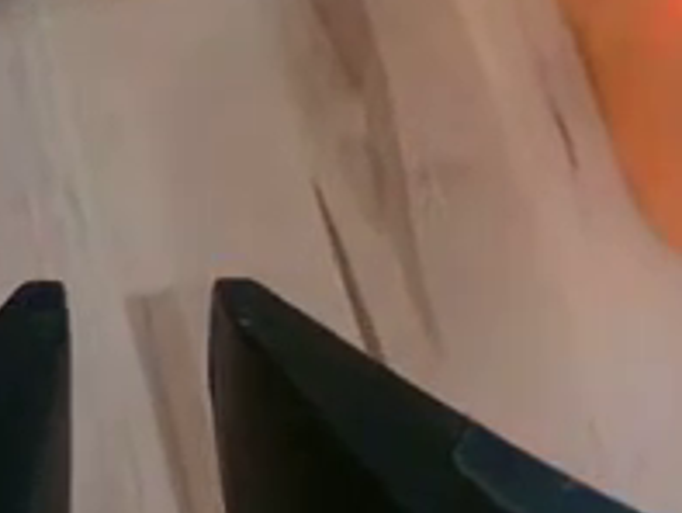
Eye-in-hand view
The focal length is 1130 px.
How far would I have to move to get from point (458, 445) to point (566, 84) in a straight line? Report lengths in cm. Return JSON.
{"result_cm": 19.2}

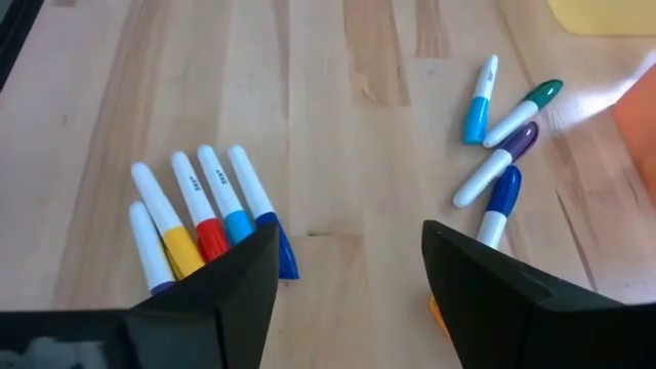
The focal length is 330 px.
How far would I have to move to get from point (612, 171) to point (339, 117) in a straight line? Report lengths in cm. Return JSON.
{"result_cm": 19.2}

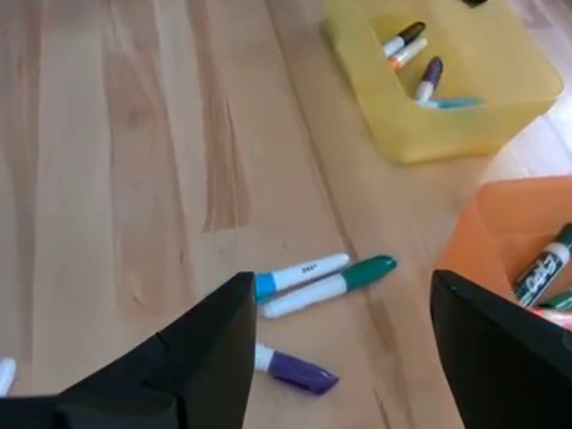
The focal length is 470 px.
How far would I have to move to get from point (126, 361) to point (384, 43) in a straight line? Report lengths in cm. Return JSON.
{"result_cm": 40.1}

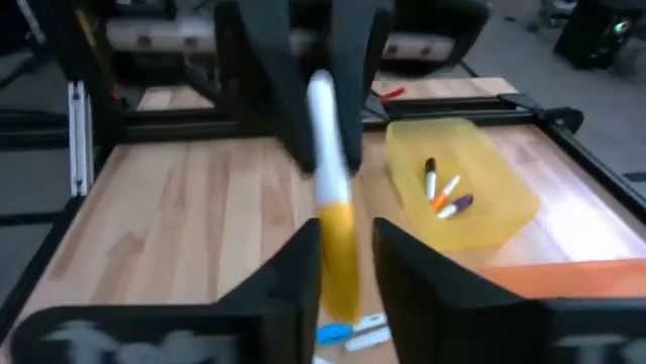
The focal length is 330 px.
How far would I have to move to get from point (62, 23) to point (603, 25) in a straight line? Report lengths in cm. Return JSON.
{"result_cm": 367.7}

